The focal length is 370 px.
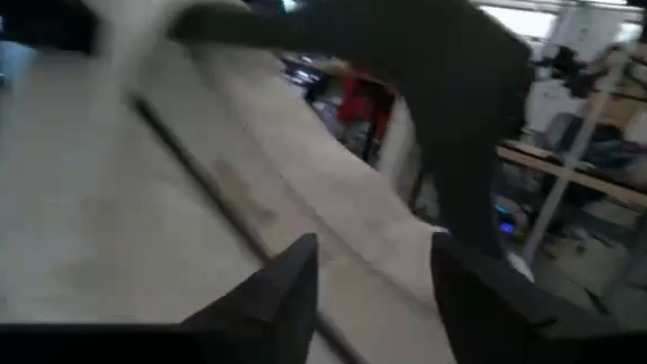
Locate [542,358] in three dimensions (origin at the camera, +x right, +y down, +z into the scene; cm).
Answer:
(3.3, 2.7, 5.4)

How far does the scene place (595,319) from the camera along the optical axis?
0.186ft

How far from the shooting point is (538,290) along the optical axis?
0.066 meters

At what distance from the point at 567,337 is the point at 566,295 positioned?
9.687ft

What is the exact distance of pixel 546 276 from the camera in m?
2.613

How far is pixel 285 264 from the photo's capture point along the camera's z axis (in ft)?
0.264

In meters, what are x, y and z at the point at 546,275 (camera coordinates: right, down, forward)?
(1.660, 0.699, 2.637)

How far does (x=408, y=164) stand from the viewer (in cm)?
55.6

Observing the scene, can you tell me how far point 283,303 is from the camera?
0.064 m

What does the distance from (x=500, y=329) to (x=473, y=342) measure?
13mm

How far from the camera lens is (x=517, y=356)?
6.0 centimetres

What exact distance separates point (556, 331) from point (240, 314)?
0.160 ft

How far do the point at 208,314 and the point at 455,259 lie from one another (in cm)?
5.5

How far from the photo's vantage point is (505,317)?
0.064m

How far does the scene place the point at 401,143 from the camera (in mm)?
542

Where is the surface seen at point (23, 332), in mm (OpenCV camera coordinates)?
(-27, 14, 34)

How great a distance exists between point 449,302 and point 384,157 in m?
0.481
